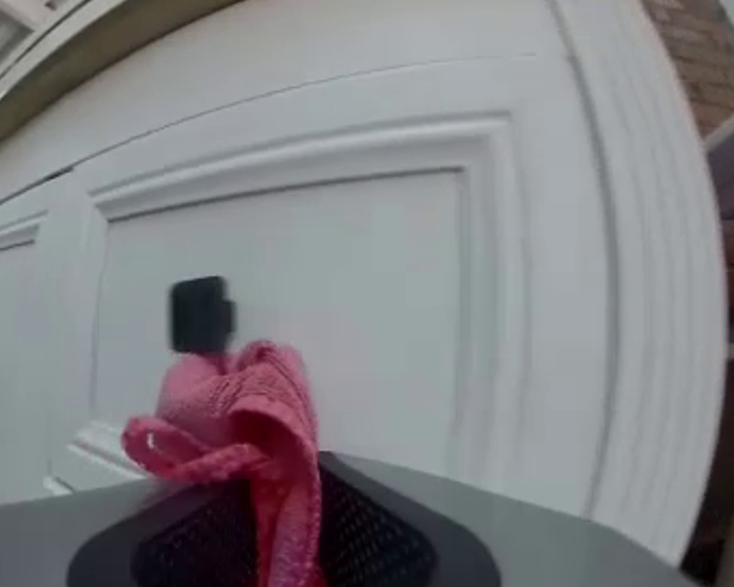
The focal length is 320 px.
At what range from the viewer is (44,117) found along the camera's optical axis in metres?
0.205

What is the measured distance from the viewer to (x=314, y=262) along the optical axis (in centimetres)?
13.6

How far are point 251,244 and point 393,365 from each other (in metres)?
0.083

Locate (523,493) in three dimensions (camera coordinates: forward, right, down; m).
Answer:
(0.109, 0.061, 0.073)

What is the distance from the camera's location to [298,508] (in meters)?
0.088

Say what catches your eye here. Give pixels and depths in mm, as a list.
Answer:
- knob (199,314): 121 mm

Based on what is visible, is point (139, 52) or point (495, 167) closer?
point (495, 167)

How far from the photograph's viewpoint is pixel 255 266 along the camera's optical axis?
14.0 centimetres

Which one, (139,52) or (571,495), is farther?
(139,52)

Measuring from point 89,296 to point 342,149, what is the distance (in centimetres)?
17.4

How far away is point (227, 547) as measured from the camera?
76 millimetres

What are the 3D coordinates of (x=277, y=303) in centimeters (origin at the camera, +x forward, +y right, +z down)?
(13.5, -3.8, 0.4)

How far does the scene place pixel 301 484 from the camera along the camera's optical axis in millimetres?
89

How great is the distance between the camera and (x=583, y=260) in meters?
0.113

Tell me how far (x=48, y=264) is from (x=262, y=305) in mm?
191

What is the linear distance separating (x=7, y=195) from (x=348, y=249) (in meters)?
0.374

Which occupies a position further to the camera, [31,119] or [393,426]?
[31,119]

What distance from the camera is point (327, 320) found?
0.132 m
